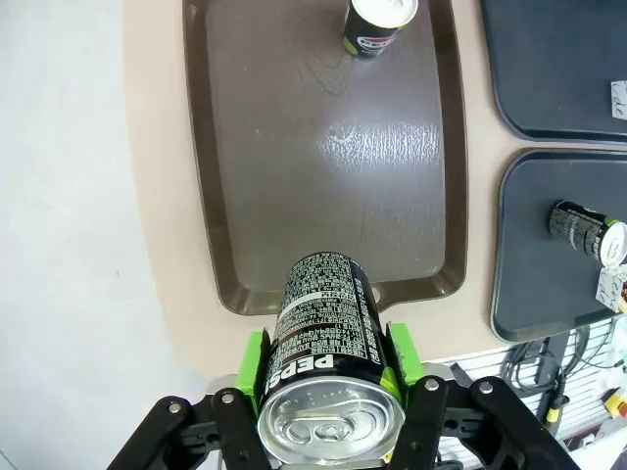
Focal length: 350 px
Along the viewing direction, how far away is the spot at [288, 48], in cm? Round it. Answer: 33 cm
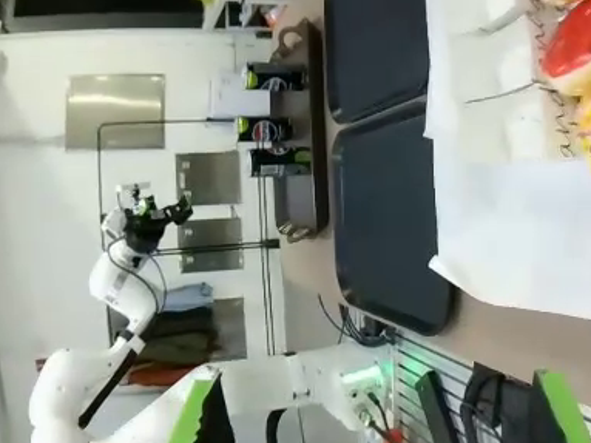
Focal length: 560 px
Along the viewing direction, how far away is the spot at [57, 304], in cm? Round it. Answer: 317 cm
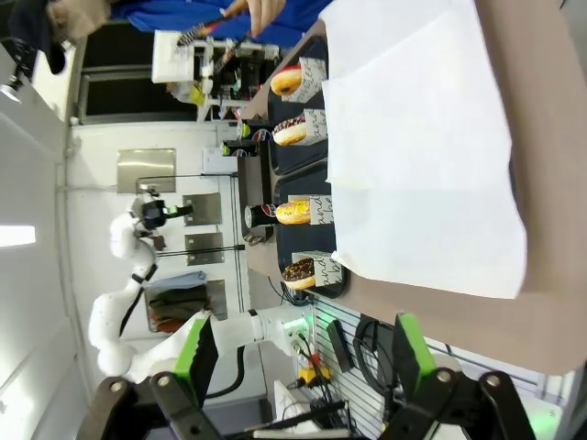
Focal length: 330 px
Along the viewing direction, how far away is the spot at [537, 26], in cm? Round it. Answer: 21 cm
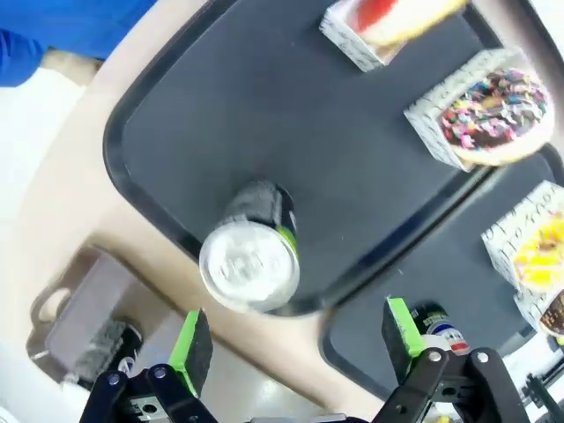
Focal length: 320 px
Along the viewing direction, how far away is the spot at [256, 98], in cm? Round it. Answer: 23 cm
